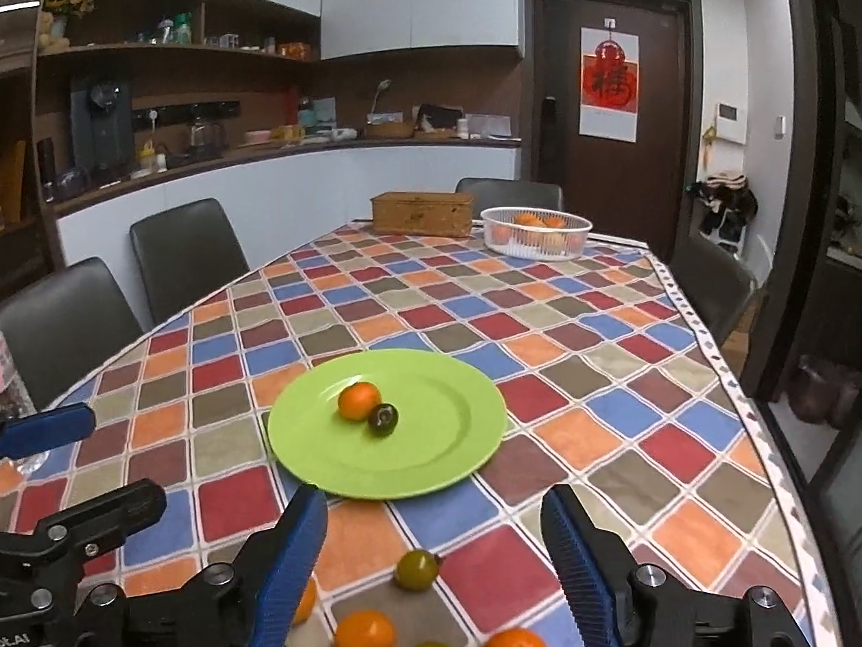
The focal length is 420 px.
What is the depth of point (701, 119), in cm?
159.6
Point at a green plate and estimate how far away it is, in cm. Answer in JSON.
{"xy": [452, 416], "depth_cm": 40.0}
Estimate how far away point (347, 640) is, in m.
0.198
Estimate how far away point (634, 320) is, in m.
0.615
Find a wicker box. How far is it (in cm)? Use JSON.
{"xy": [399, 212], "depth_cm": 102.4}
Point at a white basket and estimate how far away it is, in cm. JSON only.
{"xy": [505, 237], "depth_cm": 86.1}
